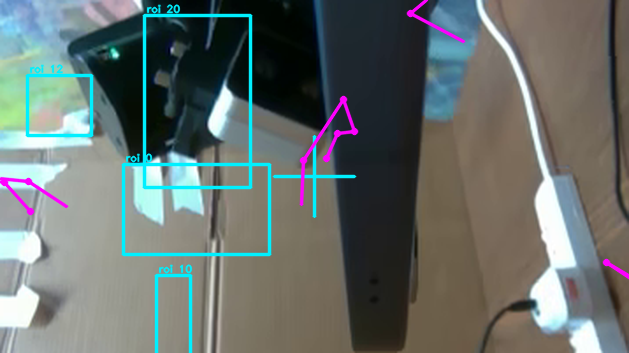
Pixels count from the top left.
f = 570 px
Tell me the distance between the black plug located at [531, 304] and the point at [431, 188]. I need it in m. 0.503 m.
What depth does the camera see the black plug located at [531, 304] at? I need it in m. 0.510 m.
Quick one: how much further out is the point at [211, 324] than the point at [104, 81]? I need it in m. 0.630 m.
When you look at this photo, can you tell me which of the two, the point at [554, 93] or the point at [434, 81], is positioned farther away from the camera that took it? The point at [434, 81].
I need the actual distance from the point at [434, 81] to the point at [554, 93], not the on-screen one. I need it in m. 0.545 m.
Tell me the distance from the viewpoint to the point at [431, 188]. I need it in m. 1.003 m.
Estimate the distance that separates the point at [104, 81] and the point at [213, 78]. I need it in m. 0.091 m.
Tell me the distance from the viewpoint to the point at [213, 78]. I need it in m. 0.211 m.
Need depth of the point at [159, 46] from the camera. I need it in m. 0.292 m.
